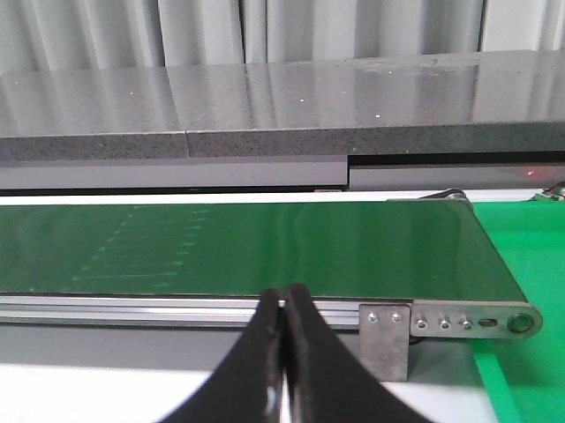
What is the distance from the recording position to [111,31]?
1279mm

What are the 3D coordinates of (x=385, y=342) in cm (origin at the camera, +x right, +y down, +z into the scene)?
(7.0, 9.9, 30.7)

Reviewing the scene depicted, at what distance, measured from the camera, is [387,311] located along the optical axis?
11.67 inches

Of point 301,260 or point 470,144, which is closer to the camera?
point 301,260

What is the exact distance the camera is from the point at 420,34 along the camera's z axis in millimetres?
1155

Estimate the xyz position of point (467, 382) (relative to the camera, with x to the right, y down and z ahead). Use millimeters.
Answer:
(132, 131, 316)

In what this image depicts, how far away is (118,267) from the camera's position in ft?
1.176

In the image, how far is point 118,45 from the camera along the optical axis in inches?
51.18

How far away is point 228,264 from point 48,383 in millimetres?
170

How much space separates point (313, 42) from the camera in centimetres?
120.4

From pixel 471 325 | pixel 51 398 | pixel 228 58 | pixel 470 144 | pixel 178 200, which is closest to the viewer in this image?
pixel 471 325

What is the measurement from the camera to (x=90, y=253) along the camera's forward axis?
38.1 centimetres

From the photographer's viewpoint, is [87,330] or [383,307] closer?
[383,307]

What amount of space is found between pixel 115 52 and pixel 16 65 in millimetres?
328

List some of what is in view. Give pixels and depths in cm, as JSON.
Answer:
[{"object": "green tray", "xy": [530, 265], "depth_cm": 43.3}]

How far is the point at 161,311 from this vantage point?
1.071ft

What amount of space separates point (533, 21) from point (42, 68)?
1.403 m

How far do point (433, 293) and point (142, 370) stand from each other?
0.236 meters
